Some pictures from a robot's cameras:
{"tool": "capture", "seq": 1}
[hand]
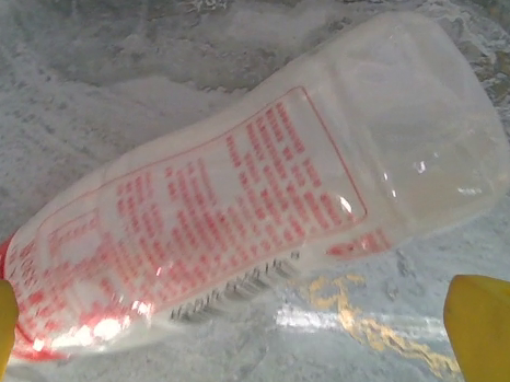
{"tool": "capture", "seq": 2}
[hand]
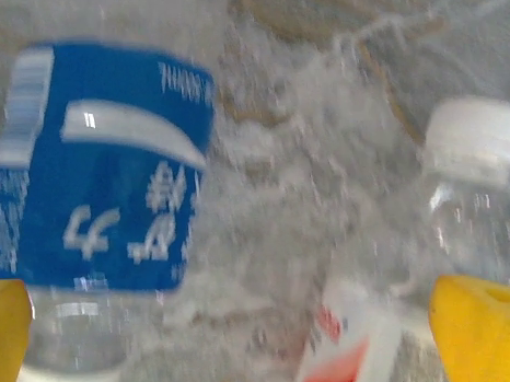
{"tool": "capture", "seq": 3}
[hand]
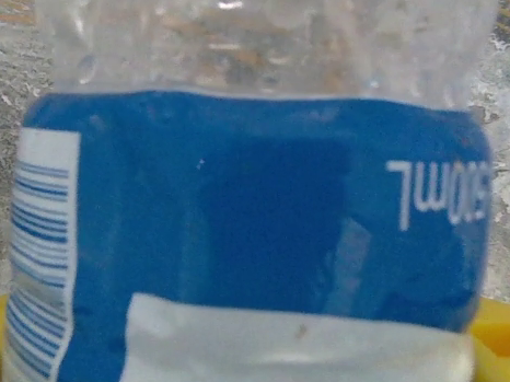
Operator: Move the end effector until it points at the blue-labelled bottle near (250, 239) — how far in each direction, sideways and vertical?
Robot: Right: 0.1 inches, then up: 1.5 inches
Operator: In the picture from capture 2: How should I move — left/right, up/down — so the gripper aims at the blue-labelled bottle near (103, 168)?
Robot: Left: 1.3 inches, then up: 0.7 inches
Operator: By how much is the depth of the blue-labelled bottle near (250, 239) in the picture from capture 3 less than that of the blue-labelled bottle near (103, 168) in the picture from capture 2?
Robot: 2.4 inches
